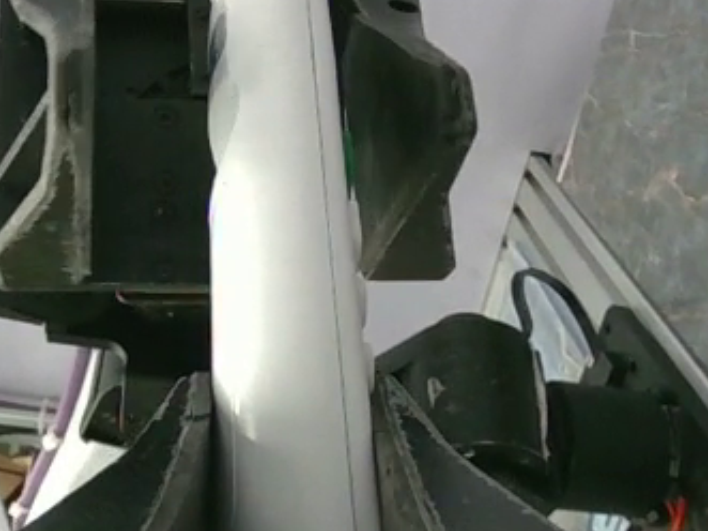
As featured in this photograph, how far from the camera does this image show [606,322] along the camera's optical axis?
1.781 feet

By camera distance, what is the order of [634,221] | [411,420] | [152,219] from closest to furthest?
[411,420], [152,219], [634,221]

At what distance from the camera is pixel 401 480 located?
99 mm

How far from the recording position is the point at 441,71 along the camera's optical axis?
158 mm

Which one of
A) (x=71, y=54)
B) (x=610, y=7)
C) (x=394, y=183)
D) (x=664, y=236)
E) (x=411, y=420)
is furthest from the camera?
(x=610, y=7)

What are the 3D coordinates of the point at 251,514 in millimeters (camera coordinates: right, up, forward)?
(-13, -31, 113)

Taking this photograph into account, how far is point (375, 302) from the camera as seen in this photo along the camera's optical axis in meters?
0.77

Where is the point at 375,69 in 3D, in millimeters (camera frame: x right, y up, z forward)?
(4, 40, 191)

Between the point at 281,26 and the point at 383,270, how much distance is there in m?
0.07

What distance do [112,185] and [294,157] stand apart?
3.45 inches

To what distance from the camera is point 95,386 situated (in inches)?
14.85

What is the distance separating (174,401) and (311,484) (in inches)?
1.02

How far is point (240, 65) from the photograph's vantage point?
15.4cm

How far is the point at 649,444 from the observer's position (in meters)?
0.43

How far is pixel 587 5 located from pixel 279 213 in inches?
22.93

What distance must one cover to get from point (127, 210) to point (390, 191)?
66 millimetres

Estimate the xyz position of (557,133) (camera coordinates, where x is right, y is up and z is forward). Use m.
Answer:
(0.152, 0.099, 0.709)

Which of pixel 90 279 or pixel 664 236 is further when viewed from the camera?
pixel 664 236

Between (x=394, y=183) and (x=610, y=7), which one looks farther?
(x=610, y=7)

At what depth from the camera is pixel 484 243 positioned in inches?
29.71

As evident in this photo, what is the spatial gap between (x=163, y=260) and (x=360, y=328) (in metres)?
0.09

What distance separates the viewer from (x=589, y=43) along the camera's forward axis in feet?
2.22

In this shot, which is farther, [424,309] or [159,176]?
[424,309]
